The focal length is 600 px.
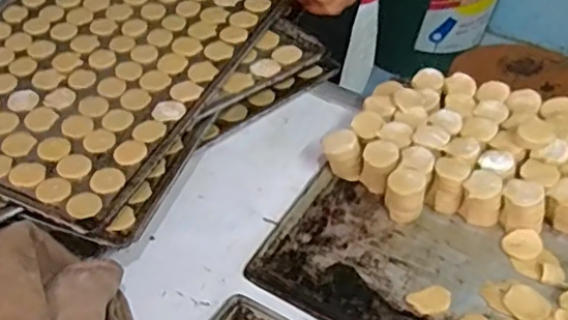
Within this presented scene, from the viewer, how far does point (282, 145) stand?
648mm

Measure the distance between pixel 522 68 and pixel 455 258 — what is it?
77.6 centimetres

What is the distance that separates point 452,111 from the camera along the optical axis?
63.2 cm

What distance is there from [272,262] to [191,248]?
2.98 inches

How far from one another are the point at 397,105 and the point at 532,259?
191 millimetres

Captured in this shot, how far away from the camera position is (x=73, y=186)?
1.695 ft

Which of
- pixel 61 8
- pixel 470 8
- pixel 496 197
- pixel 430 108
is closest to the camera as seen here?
pixel 496 197

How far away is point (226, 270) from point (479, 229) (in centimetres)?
23.6

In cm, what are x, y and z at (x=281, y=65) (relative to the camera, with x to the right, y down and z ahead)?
(-0.4, -10.2, 67.4)

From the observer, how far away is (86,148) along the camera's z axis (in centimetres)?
55.7

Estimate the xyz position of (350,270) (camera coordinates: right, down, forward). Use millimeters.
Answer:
(56, 97, 536)

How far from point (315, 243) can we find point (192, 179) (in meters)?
0.143

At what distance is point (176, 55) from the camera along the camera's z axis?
671 millimetres

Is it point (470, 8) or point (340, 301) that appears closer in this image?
point (340, 301)

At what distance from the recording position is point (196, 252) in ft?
1.776

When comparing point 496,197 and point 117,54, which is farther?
point 117,54

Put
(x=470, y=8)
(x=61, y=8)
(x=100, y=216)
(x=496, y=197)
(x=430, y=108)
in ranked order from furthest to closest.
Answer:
(x=470, y=8)
(x=61, y=8)
(x=430, y=108)
(x=496, y=197)
(x=100, y=216)

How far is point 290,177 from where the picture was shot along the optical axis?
0.616 meters

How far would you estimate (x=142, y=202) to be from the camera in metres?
0.527

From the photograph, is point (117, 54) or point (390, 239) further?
point (117, 54)

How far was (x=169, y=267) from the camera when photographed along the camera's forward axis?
0.525 meters

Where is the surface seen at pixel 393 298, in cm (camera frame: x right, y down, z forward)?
(9.0, 11.7, 51.8)

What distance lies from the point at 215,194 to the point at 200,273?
10.0cm
